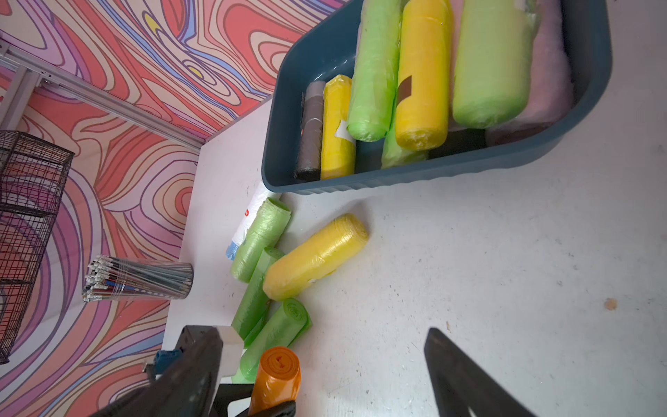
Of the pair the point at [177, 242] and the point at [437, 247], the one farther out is the point at [177, 242].
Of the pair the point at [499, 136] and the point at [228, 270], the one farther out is the point at [228, 270].
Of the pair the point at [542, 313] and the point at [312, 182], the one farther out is the point at [312, 182].
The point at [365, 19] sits 258 millimeters from the camera.
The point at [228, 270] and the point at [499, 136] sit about 491 millimeters from each other.
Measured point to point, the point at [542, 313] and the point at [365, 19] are 311 millimeters apart.
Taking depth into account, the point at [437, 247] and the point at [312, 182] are 156 millimeters apart.
